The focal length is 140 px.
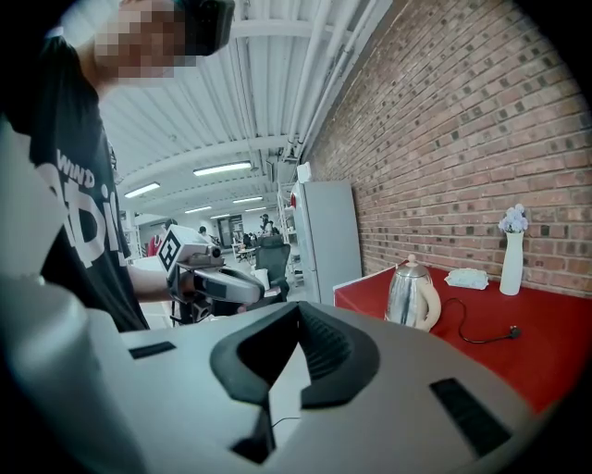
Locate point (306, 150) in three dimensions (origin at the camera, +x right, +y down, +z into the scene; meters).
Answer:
(0.192, -1.673, 2.596)

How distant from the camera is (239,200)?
392.2 centimetres

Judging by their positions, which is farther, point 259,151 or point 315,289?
point 259,151

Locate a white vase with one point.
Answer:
(511,252)

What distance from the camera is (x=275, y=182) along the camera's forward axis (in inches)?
159.42

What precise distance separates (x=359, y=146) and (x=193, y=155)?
2907mm

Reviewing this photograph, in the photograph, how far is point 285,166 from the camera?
3216 mm

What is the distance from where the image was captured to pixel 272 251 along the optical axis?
5.971ft

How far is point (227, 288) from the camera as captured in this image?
0.561 feet

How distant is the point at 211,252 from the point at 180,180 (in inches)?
173.62

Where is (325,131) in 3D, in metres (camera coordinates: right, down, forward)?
(0.406, -1.463, 1.749)

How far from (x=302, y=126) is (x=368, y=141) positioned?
120.4cm

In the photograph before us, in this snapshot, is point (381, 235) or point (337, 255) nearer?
point (381, 235)

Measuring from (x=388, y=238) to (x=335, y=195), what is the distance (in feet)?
2.058

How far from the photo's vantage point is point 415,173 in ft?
2.231

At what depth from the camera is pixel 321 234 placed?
129.5 cm

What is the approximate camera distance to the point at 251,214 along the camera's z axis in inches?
153.65

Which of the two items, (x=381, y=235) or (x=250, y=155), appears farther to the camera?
(x=250, y=155)
